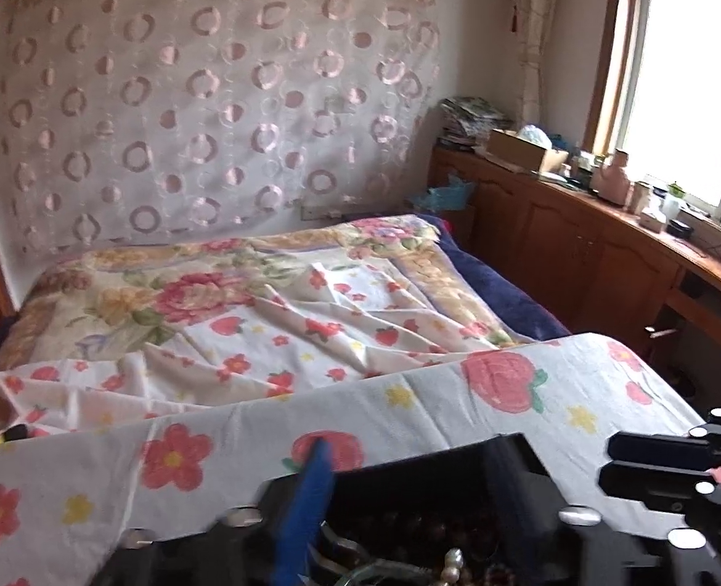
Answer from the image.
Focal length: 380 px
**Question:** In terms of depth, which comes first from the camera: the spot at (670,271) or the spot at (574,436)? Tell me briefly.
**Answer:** Closer: the spot at (574,436)

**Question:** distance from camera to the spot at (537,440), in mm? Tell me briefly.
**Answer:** Looks like 245 mm.

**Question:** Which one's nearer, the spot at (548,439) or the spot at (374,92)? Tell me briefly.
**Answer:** It's the spot at (548,439).

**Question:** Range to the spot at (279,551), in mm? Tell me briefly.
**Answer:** 66 mm from the camera.

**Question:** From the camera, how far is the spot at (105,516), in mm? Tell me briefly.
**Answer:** That's 169 mm.

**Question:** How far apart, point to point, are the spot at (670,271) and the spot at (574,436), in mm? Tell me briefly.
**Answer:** roughly 1104 mm

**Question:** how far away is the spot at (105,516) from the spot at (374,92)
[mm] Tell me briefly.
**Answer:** 2010 mm or so.

